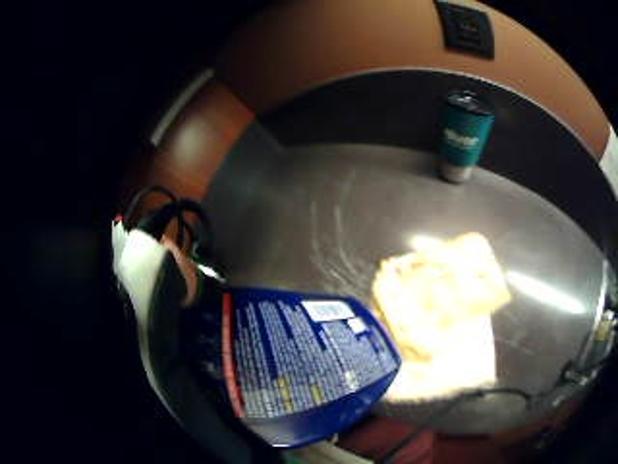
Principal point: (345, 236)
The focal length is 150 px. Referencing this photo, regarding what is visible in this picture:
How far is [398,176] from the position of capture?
11.98 inches

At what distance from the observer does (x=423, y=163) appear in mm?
288

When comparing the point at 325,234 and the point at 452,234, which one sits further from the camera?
the point at 325,234

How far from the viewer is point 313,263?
31.8 centimetres

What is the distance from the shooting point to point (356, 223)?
1.010ft

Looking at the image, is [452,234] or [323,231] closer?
[452,234]

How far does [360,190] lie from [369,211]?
0.205 feet

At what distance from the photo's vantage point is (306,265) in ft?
1.06

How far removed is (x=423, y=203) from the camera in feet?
0.87

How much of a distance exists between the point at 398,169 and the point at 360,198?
0.12 m

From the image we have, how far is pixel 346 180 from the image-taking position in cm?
35.2

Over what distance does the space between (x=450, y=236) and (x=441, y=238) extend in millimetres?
19

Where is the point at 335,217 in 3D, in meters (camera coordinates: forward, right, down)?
(0.332, -0.024, -0.045)

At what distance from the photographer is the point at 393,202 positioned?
0.29 m

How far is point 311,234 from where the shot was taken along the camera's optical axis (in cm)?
34.1

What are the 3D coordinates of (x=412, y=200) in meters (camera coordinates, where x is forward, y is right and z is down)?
(0.276, 0.135, -0.075)

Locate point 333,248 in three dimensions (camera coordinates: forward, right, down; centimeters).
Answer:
(31.0, -2.7, 2.4)

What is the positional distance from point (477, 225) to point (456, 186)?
0.09 m

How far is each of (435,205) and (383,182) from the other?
0.12 metres

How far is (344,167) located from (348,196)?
0.320ft
